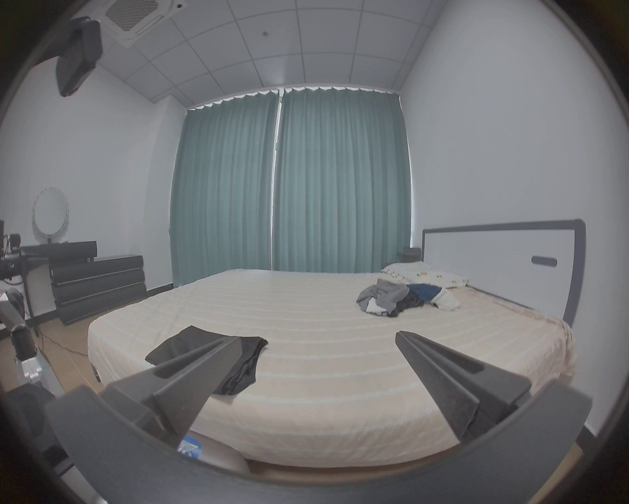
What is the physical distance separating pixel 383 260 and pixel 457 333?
5.113ft

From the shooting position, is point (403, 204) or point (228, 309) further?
point (403, 204)

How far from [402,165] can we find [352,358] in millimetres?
2199

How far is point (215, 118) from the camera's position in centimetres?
189.8

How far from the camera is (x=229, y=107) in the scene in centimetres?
187.3

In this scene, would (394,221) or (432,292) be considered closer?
(432,292)

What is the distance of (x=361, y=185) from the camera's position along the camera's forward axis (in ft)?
6.170

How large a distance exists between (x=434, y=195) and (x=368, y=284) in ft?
3.672

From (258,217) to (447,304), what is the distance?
6.469 ft

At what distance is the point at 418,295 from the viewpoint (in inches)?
30.73

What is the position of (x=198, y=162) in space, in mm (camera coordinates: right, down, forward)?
(-1657, -1273, 1963)

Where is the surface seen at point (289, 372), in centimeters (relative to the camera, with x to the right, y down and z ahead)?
(-6.0, 29.9, 36.7)

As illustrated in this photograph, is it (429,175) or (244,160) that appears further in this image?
(244,160)

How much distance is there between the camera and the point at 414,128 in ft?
5.133

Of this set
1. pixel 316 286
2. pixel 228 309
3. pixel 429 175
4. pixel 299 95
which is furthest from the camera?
pixel 299 95

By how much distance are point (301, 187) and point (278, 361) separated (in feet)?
6.048

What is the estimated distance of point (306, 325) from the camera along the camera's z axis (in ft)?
2.060

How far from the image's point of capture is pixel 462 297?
0.789m

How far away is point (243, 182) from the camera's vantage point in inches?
77.20

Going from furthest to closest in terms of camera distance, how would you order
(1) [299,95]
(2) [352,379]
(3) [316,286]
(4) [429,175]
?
(1) [299,95] → (4) [429,175] → (3) [316,286] → (2) [352,379]

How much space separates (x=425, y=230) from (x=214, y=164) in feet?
8.905

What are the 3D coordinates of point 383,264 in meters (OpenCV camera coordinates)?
(0.846, 0.145, 1.987)

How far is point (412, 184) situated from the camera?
5.911 ft
